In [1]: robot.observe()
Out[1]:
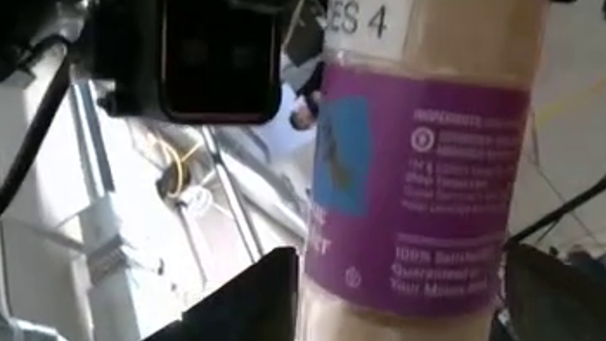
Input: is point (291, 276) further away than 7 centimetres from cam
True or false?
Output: True.
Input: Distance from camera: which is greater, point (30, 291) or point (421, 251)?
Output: Point (30, 291).
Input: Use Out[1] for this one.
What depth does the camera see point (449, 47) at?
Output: 9.6 centimetres.
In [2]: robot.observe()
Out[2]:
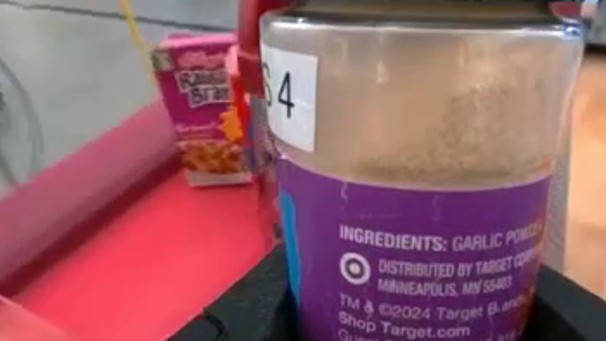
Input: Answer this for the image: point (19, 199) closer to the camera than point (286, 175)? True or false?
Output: False.
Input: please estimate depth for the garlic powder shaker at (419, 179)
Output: 6.4 centimetres.
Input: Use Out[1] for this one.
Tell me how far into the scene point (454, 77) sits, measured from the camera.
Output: 9.6 centimetres.
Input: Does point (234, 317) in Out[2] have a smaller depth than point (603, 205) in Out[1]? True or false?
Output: True.
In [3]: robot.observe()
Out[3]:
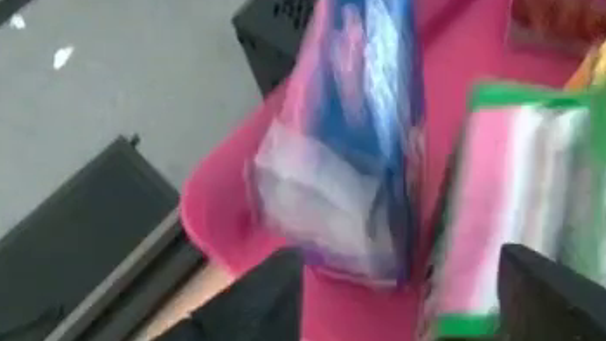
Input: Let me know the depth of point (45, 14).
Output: 141.6 centimetres.
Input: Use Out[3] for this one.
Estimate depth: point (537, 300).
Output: 8.4 centimetres.
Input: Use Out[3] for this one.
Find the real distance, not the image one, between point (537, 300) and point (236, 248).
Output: 13.8 centimetres.
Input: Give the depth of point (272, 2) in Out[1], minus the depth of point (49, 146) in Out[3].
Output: -109.0 centimetres.
